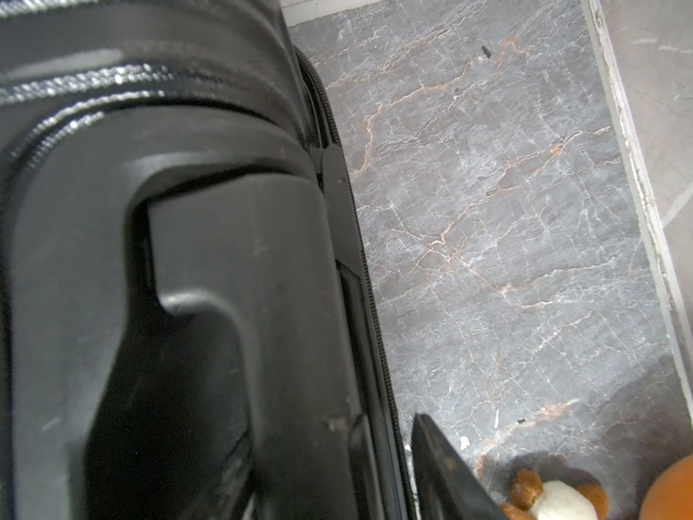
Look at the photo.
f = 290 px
how far should the hand go to the side and up or down to be in front of the plush toy at (554, 494)
16 cm to the right and 16 cm down
How far ahead of the fingertips is the plush toy at (554, 494), measured along the gripper's pointing direction?
~6 cm
